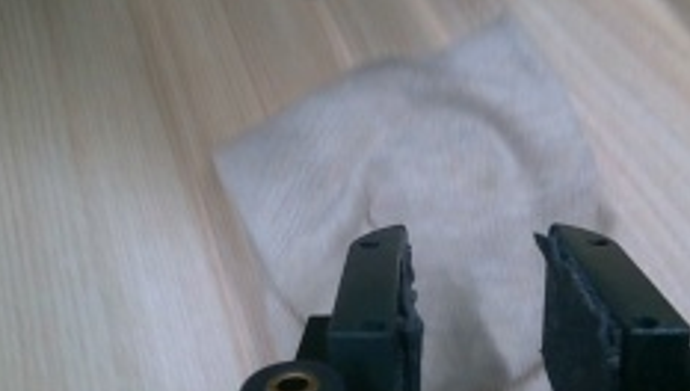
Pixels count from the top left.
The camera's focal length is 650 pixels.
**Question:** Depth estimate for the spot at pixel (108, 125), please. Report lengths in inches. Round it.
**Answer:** around 8 in

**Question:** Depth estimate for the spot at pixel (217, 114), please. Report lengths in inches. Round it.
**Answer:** around 7 in

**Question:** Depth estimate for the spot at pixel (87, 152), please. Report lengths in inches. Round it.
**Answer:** around 7 in

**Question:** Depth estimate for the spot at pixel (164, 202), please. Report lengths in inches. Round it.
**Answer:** around 7 in

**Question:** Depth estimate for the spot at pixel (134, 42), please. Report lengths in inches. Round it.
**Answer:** around 8 in

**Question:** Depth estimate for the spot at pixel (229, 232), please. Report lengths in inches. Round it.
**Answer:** around 7 in

